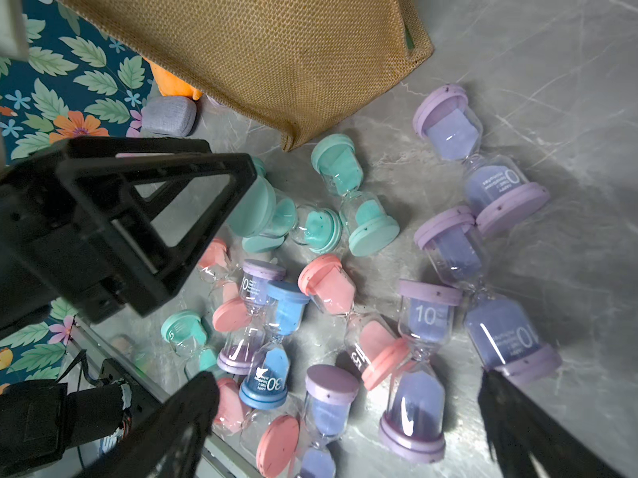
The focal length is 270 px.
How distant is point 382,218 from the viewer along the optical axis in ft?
0.669

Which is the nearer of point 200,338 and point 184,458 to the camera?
point 184,458

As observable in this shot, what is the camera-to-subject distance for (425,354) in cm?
18.3

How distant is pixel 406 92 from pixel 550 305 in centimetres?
20.3

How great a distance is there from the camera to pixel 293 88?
251 mm

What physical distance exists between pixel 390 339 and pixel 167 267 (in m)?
0.150

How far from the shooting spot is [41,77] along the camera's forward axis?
547mm

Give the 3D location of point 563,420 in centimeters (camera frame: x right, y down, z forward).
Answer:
(14.6, 10.1, 15.0)

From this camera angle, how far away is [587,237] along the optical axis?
0.509 feet

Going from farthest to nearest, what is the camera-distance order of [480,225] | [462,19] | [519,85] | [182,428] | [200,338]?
[200,338]
[462,19]
[519,85]
[480,225]
[182,428]

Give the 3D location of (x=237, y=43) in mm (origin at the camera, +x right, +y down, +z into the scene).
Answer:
(-63, -143, 212)

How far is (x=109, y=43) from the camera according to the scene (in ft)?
2.011

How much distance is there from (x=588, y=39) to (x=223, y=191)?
0.262 metres

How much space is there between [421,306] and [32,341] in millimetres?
782

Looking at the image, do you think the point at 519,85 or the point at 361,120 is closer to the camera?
the point at 519,85

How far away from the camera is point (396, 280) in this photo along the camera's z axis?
226 millimetres

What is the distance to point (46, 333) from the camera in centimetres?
60.6
